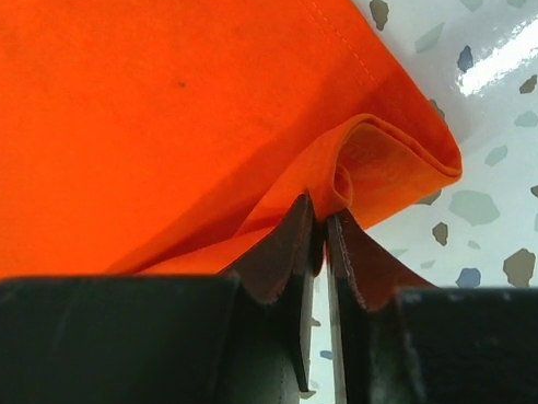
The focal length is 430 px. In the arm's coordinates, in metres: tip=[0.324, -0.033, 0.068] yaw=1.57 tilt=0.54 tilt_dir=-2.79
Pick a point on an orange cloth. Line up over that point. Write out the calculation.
Orange cloth: pixel (175, 72)
Spot straight below the gripper: (339, 161)
Gap right in the picture ≈ -0.082 m
Gap up in the picture ≈ 0.032 m
Picture right, in the arm's axes = (cos(yaw), sin(yaw)) = (cos(1.57), sin(1.57)) = (0.001, 1.000)
Picture up, in the arm's axes = (-sin(yaw), cos(yaw)) = (-1.000, 0.001)
Move = gap right × picture right + gap up × picture up = -0.082 × (0.001, 1.000) + 0.032 × (-1.000, 0.001) = (-0.032, -0.082) m
New position = tip + move = (0.324, -0.033) + (-0.032, -0.082) = (0.292, -0.115) m
Length of the move = √((-0.032)² + (-0.082)²) = 0.088 m
Lined up already (within 0.02 m)? 0.088 ≥ 0.02, so no
